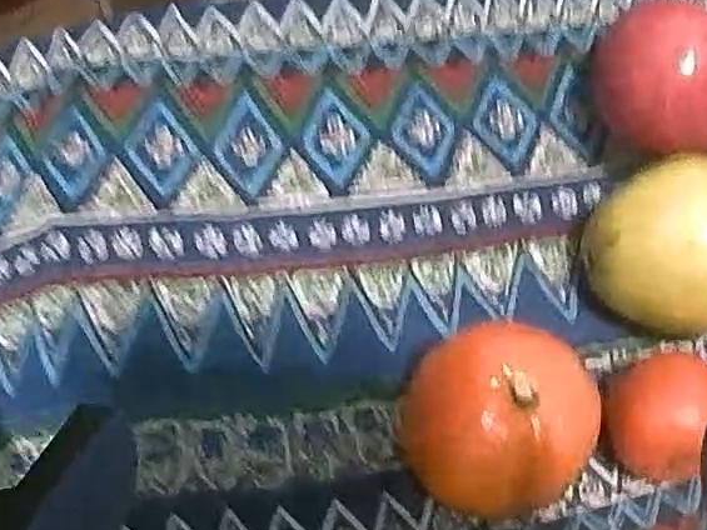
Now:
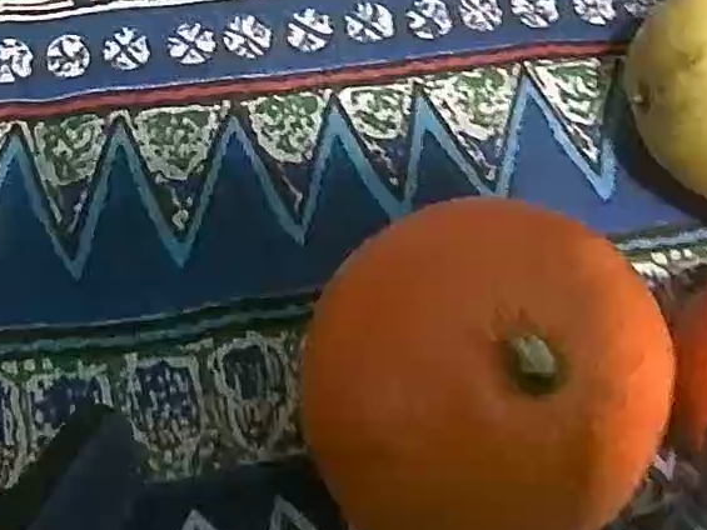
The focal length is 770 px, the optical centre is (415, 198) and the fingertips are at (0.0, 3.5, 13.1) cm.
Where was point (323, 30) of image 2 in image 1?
[400, 225]
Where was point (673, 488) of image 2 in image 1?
[617, 492]
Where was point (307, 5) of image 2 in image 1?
[389, 210]
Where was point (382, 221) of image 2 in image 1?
[438, 338]
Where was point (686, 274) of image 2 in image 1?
[622, 363]
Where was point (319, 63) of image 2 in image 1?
[398, 245]
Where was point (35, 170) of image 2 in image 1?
[234, 307]
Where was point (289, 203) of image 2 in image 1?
[385, 328]
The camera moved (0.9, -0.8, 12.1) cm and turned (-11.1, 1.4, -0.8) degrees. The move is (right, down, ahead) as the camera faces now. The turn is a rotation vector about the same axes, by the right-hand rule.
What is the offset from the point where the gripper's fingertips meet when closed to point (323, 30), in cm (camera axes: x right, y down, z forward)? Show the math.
Match in image 1: (400, 225)
Lens distortion: too large to triangulate
Estimated depth ≈ 17.5 cm
Right of the camera = (x − centre x) × depth / focal length = (323 − 415) × 17.5 / 770 = -2.1 cm
Down from the camera = (y − centre y) × depth / focal length = (30 − 198) × 17.5 / 770 = -3.8 cm
From the fingertips = (right, down, depth) − fingertips = (-2.1, -3.8, 17.5) − (0.0, 3.5, 13.1) = (-2.1, -7.3, 4.4) cm
If I closed now, would that point be between the fingertips? no
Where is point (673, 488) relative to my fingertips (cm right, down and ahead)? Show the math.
Match in image 1: (617, 492)
Lens distortion: noticeable, but triangulation still works here
Corrected for the turn = (617, 492) rotated by (11.1, -1.4, 0.8) degrees = (584, 332)
Parallax in y = 332 − 488 = -156 px
Pixels from centre = 332 − 198 = 134 px
Depth = (focal length × move down − pixels from centre × move ahead) / parallax = (770 × (-0.8) − 134 × 12.1) / (-156) = (-616 − 1621.4) / (-156) = -2237.4 / (-156) = 14.3 cm
Right of the camera ≈ 5.3 cm
Down from the camera ≈ 6.0 cm
From the fingertips = (right, down, depth) − fingertips = (5.3, 6.0, 14.3) − (0.0, 3.5, 13.1) = (5.3, 2.5, 1.2) cm
If I closed now, would that point be between the fingertips? no
